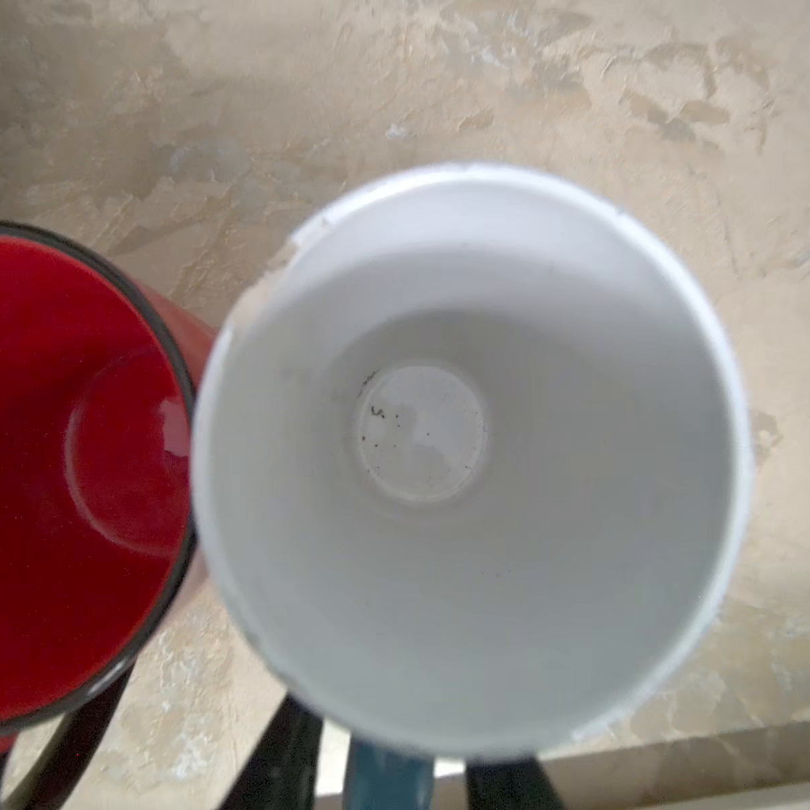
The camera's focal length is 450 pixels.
[request] how wide the white mug at (470,460) is (mm)? Answer in JSON.
[reply] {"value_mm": 80}
[request] How distant is the red mug at (30,600) from the white mug at (470,460) (mm)? Answer in JSON.
[reply] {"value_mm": 133}
[request] The red mug at (30,600) and the white mug at (470,460): which of them is farther from the lens? Answer in JSON.
[reply] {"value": "white mug"}
